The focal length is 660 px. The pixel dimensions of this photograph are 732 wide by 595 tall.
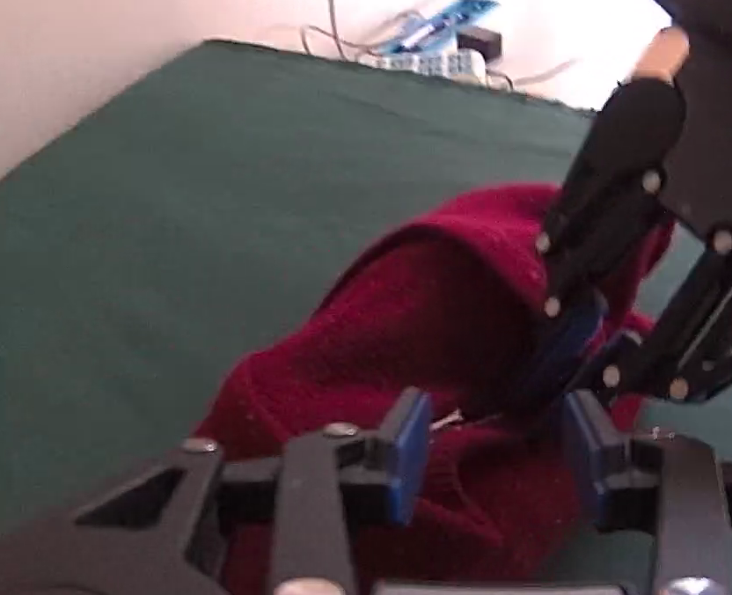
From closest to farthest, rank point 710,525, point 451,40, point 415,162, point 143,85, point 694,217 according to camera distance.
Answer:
point 710,525 < point 694,217 < point 415,162 < point 143,85 < point 451,40

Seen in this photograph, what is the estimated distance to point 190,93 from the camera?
2.268 feet

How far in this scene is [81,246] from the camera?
52.9cm

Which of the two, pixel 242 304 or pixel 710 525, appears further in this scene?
pixel 242 304

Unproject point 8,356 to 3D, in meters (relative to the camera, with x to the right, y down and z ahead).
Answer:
(-0.273, 0.048, 0.448)

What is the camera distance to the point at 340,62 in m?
0.668

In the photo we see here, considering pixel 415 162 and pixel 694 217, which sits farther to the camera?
pixel 415 162

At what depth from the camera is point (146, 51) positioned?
777 millimetres

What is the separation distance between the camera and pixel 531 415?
0.829 feet

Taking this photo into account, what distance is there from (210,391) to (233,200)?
19.2 cm

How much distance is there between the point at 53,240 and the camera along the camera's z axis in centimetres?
54.4

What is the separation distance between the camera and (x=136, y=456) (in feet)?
1.195

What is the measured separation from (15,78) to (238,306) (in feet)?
1.504

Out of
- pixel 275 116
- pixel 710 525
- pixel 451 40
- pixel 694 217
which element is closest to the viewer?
pixel 710 525

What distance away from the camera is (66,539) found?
2.84 inches

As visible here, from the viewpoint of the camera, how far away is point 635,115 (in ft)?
0.688

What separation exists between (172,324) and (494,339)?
25.4 centimetres

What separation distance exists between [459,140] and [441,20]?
1.938 ft

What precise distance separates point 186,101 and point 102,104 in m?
0.135

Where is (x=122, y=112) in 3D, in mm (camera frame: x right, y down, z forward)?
(-283, -200, 699)

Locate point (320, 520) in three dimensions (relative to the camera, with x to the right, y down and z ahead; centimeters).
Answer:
(-0.7, 2.8, 8.2)

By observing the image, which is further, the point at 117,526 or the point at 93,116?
the point at 93,116

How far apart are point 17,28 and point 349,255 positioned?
1.664 feet
